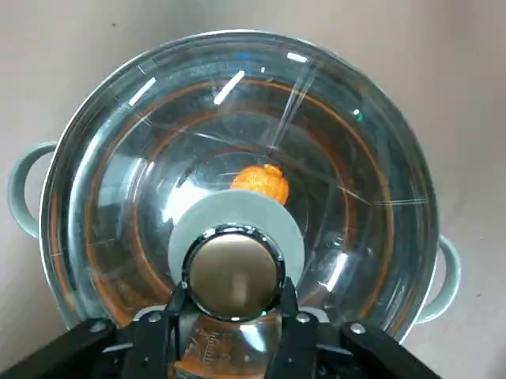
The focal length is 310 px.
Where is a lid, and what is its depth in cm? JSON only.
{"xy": [211, 114], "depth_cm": 21.2}
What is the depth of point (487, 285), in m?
0.33
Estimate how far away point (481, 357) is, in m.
0.34
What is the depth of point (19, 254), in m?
0.32
